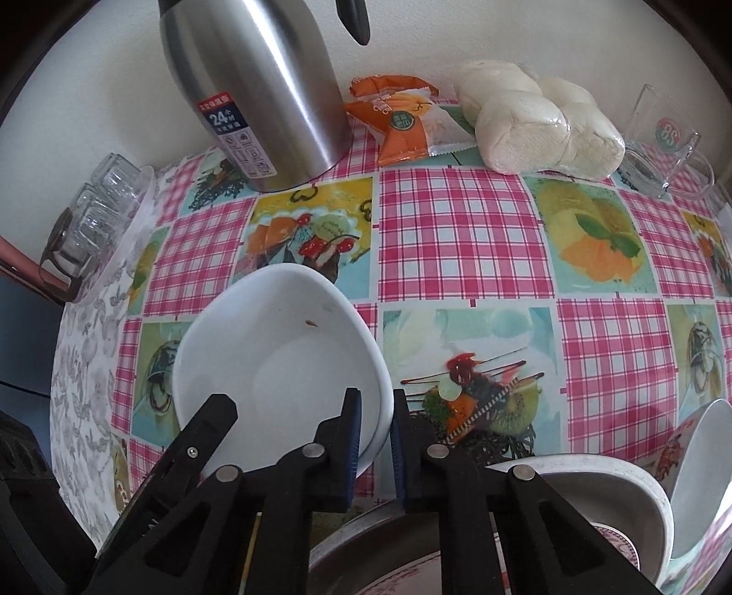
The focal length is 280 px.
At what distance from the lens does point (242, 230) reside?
229 millimetres

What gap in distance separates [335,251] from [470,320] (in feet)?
0.355

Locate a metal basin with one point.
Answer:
(594,485)

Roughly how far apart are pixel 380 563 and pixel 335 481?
0.288 ft

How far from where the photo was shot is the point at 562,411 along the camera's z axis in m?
0.141

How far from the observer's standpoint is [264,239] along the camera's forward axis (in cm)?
22.0

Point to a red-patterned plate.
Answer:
[623,544]

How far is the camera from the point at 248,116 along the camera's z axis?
155 mm

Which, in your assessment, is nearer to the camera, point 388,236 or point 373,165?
point 388,236

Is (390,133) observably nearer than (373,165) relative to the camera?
Yes

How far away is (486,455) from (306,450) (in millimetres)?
117

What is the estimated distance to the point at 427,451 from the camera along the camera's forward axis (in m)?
0.075

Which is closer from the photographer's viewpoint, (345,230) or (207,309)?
(207,309)

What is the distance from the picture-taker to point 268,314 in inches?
6.11

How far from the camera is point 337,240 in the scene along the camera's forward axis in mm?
206

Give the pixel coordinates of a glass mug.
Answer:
(659,146)

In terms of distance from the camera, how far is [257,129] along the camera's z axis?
0.169 metres

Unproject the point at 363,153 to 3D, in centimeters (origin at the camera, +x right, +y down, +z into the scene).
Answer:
(-0.7, -16.3, 23.5)

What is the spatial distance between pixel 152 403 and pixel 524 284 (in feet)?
1.058

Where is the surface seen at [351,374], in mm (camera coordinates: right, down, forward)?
(-11, 29, 157)

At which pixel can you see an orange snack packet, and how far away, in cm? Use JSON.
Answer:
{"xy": [402, 119], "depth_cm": 18.5}
